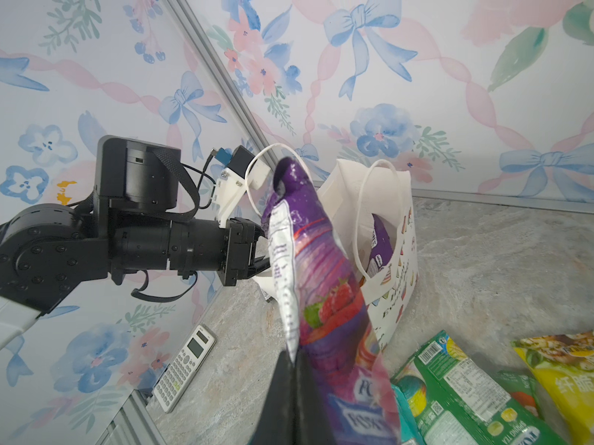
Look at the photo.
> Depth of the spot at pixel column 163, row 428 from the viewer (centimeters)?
That's 54.6 centimeters.
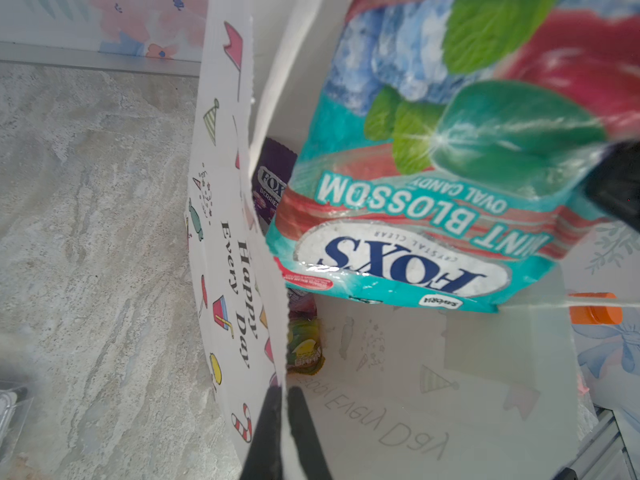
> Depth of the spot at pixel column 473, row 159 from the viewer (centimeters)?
That's 8.6 centimeters.
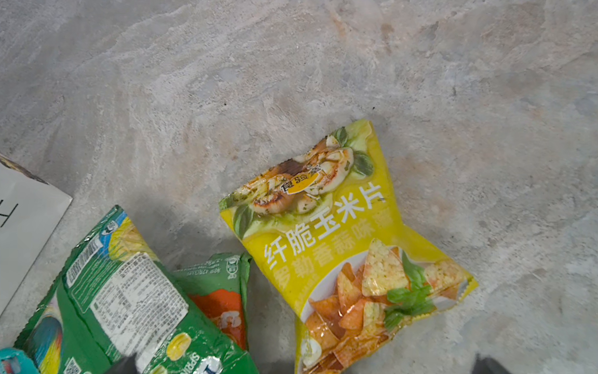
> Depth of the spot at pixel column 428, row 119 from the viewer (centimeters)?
That's 27.9 centimeters.
